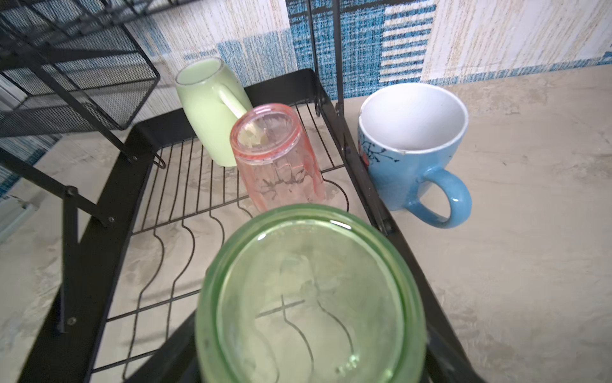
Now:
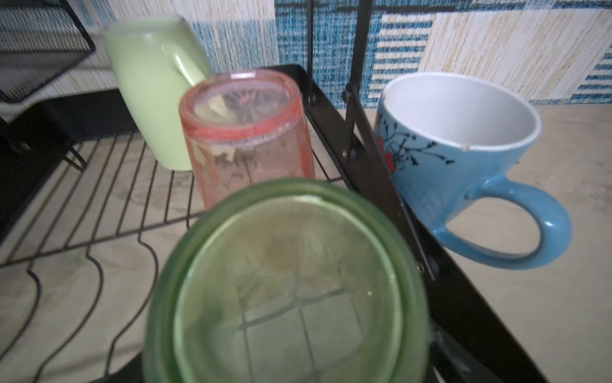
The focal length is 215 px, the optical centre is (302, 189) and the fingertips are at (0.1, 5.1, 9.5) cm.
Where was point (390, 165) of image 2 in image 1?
[366, 160]
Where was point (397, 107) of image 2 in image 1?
[367, 121]
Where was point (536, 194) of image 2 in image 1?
[453, 180]
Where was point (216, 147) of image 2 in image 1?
[253, 163]
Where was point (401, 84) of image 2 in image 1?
[374, 99]
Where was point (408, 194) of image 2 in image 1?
[380, 180]
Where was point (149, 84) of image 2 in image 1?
[206, 113]
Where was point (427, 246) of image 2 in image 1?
[385, 216]
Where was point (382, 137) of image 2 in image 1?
[359, 141]
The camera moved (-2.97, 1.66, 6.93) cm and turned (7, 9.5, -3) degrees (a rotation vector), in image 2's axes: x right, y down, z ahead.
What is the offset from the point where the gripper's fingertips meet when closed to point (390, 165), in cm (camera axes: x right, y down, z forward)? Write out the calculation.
Match in image 1: (366, 160)
Lens distortion: small
Corrected for the turn = (366, 160) rotated by (-7, -9.5, 3) degrees = (329, 189)
Shift in x = 329 - 390 = -61 px
Pixels from centre = 329 - 302 = 27 px
Depth = (focal length * move right - pixels from centre * move ahead) / shift = (215 * (-2.97) - 27 * 6.93) / (-61) = (-638.55 - 187.11) / (-61) = -825.66 / (-61) = 13.5 cm
Right of the camera = (x - centre x) * depth / focal length = (390 - 302) * 13.5 / 215 = 5.5 cm
Down from the camera = (y - centre y) * depth / focal length = (165 - 189) * 13.5 / 215 = -1.5 cm
From the fingertips = (right, down, depth) - fingertips = (5.5, -1.5, 13.5) - (0.1, 5.1, 9.5) = (5.4, -6.6, 4.0) cm
Is that point where the fingertips would close? no
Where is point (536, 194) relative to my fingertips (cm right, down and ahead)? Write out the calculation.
Match in image 1: (453, 180)
Lens distortion: small
Corrected for the turn = (453, 180) rotated by (-7, -9.5, 3) degrees = (405, 212)
Shift in x = 405 - 536 = -131 px
Pixels from centre = 405 - 302 = 103 px
Depth = (focal length * move right - pixels from centre * move ahead) / shift = (215 * (-2.97) - 103 * 6.93) / (-131) = (-638.55 - 713.79) / (-131) = -1352.34 / (-131) = 10.3 cm
Right of the camera = (x - centre x) * depth / focal length = (536 - 302) * 10.3 / 215 = 11.2 cm
Down from the camera = (y - centre y) * depth / focal length = (194 - 189) * 10.3 / 215 = 0.2 cm
From the fingertips = (right, down, depth) - fingertips = (11.2, 0.2, 10.3) - (0.1, 5.1, 9.5) = (11.1, -4.9, 0.8) cm
Is that point where the fingertips would close? no
